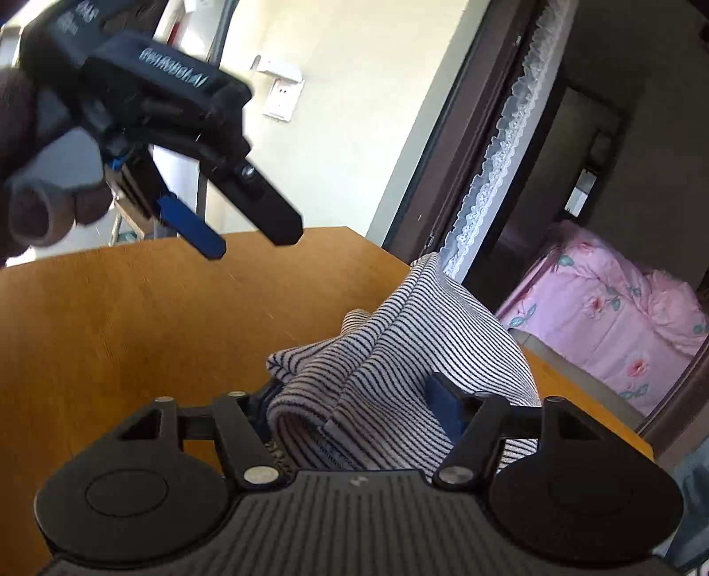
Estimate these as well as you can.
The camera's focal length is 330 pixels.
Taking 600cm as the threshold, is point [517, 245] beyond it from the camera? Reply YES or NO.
NO.
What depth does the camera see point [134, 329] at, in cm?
Maybe 20.0cm.
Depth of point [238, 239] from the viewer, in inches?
It's 14.6in away.
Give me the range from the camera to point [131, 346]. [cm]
18.8cm, roughly.
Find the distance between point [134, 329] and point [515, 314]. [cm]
My estimate is 118.2cm.
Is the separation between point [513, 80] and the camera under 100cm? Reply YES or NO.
YES.
